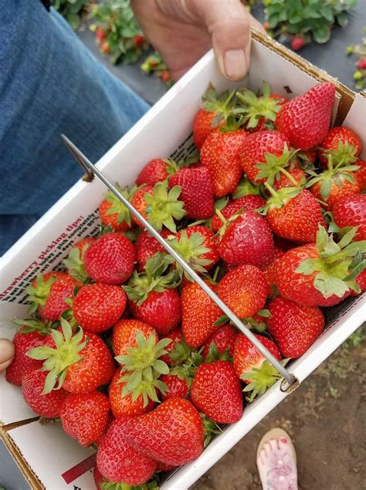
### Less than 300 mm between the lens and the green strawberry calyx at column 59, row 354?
no

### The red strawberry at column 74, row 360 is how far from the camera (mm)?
395

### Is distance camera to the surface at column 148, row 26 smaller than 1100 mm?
yes

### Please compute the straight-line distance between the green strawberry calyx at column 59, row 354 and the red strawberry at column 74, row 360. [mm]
10

